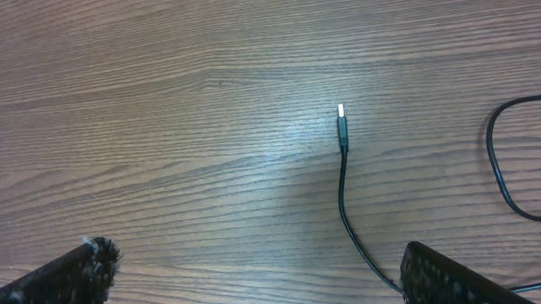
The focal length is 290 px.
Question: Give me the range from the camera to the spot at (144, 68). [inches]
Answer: 13.3 in, roughly.

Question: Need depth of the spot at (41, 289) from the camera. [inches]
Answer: 2.4 in or so.

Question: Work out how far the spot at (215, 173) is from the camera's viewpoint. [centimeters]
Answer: It's roughly 32.4 cm from the lens.

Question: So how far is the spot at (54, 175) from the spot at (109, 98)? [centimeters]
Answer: My estimate is 12.4 cm.

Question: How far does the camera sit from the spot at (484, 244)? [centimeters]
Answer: Approximately 28.0 cm.

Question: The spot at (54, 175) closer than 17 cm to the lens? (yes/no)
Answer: no

